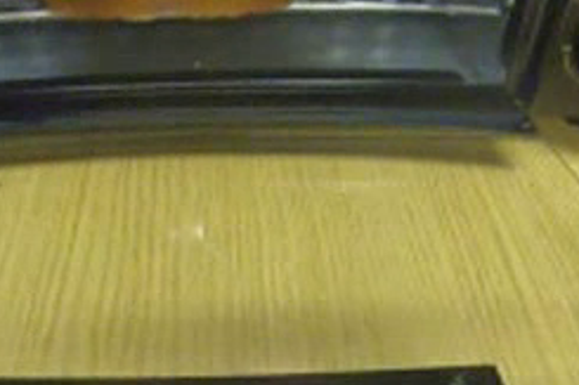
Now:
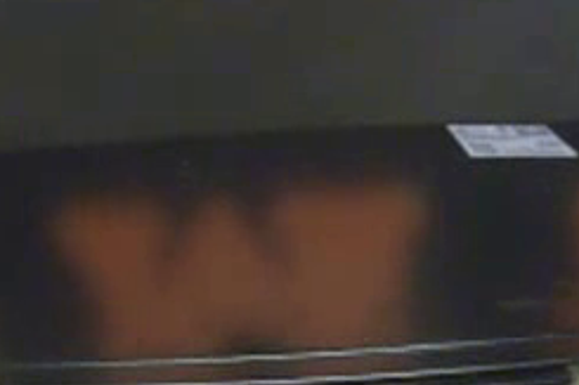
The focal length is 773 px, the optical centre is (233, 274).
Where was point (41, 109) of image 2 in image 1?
out of view
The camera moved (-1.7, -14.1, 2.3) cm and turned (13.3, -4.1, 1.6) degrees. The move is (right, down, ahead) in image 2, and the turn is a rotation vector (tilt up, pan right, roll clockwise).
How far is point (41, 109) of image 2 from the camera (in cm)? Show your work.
Same point in image 1: out of view, so can't triangulate
Depth by eye: about 66.5 cm
